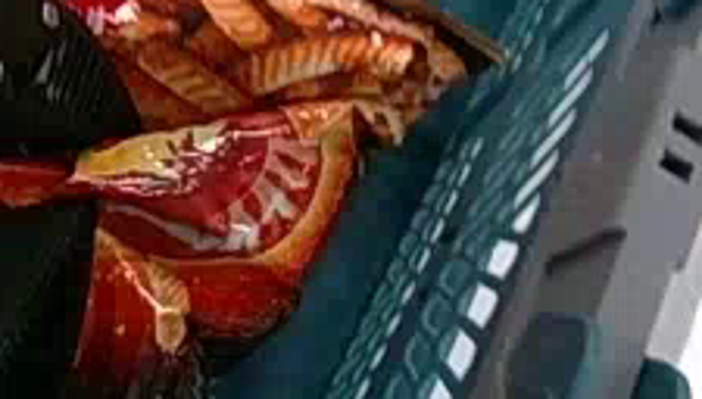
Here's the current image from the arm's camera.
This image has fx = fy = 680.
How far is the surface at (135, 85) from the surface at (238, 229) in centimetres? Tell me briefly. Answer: approx 5.4 cm
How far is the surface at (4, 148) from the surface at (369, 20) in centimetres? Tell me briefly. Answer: approx 10.5 cm
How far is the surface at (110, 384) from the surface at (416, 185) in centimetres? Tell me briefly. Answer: approx 14.3 cm
